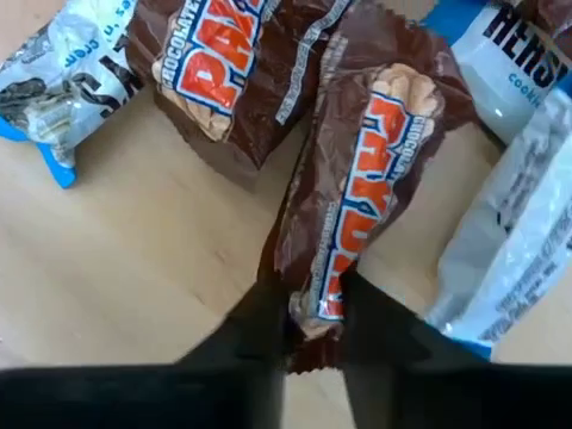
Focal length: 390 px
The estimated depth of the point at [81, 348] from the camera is 10.8 cm.
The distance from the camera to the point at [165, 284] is 11.0 cm.
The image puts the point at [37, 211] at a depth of 10.4 cm.
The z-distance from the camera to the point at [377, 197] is 9.0 cm.
